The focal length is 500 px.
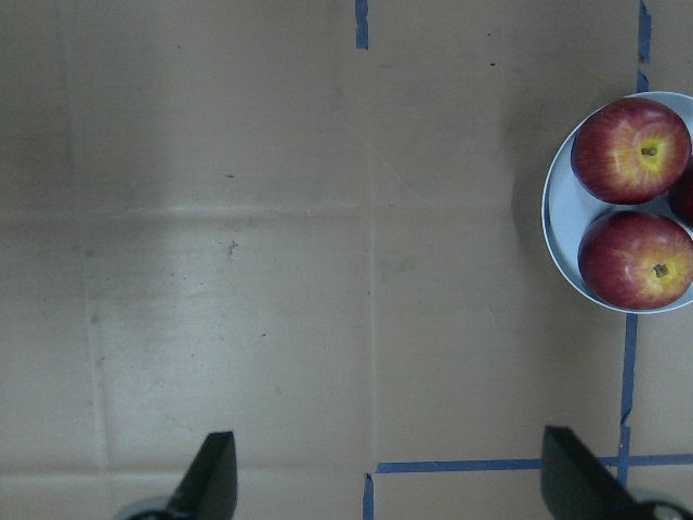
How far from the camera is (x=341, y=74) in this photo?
0.423 m

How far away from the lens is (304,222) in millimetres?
439

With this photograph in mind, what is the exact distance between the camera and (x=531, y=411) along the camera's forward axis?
461 millimetres

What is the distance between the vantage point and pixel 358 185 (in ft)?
1.427

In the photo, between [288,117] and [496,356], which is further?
[496,356]

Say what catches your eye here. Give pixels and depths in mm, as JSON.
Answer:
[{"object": "plate", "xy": [557, 229], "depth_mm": 433}]

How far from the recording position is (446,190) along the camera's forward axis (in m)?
0.436

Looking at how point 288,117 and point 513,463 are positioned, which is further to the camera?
point 513,463

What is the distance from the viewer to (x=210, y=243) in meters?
0.441

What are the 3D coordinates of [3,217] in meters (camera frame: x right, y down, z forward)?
(-0.301, -0.037, 0.437)

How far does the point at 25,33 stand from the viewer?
416mm

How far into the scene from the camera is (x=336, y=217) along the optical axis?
0.438m

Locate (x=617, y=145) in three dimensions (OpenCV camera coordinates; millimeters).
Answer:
(194, -83, 363)

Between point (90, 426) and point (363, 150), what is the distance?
354 millimetres

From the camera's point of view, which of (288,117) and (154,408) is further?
(154,408)

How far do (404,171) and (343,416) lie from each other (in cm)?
22.7

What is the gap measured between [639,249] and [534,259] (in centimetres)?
8.8

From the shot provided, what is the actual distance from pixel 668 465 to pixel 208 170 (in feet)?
1.644
